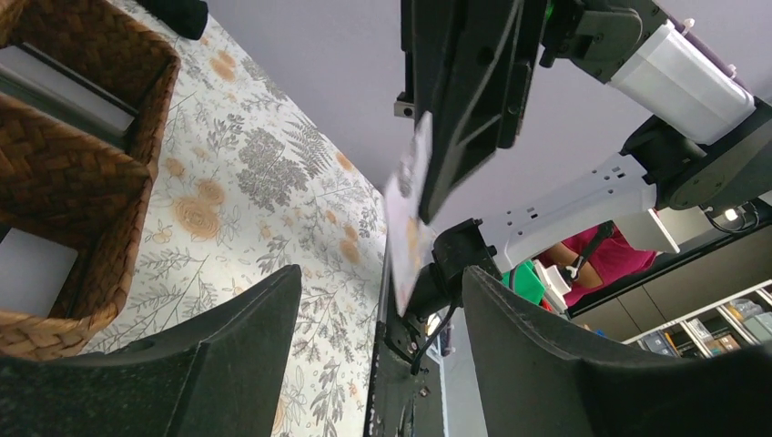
> Which horizontal direction in the frame leads the basket near (76,184) to the thin card near (411,234)? Answer in JSON.
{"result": "right"}
> Would the fingertips undershoot the thin card near (411,234) if the gripper advanced 1 centimetre? Answer in JSON.
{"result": true}
